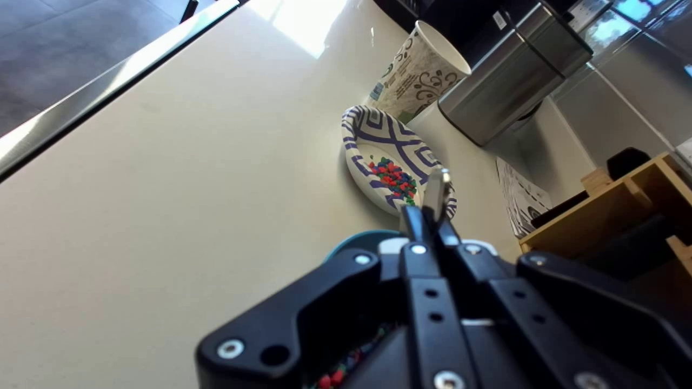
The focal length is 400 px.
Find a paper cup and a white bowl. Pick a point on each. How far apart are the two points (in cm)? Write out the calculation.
Paper cup: at (428, 66), depth: about 43.8 cm
White bowl: at (378, 136), depth: about 44.5 cm
Gap in the image plane: about 9.4 cm
Depth gap = 44.5 - 43.8 = 0.7 cm
Distance = sqrt(gap in the image plane^2 + depth gap^2) = sqrt(9.4^2 + 0.7^2) = 9.4 cm
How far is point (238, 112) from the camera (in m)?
0.340
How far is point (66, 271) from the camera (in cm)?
18.5
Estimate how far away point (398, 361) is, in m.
0.083
